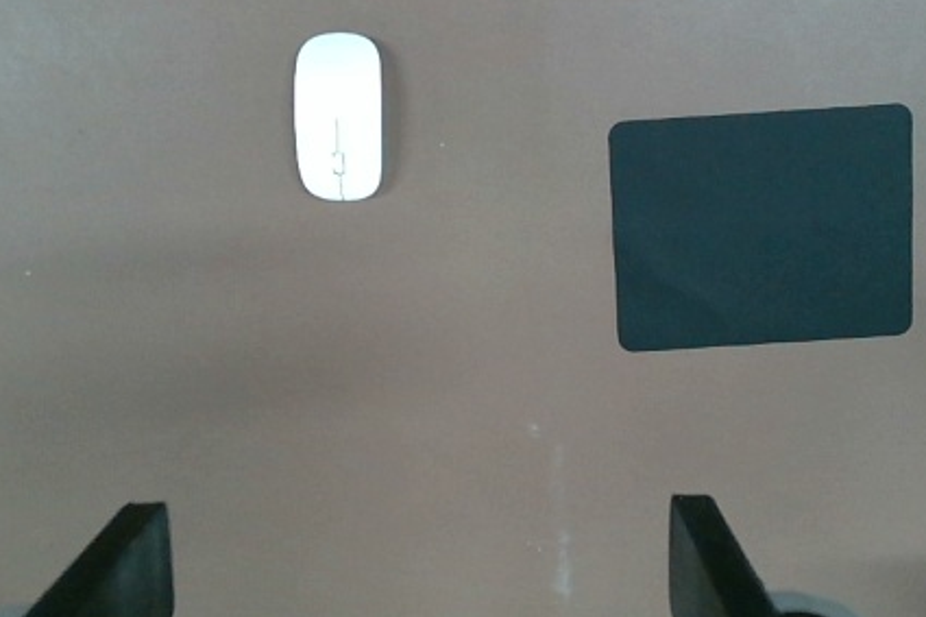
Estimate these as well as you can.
Prompt: Before I pick it up, is the white oval mouse wider than 97 millimeters? Answer yes or no.
Response: no

Prompt: how long the white oval mouse is in millimetres?
Response: 111 millimeters

Prompt: Can you tell how far the white oval mouse is from the camera in millimetres?
Response: 568 millimeters

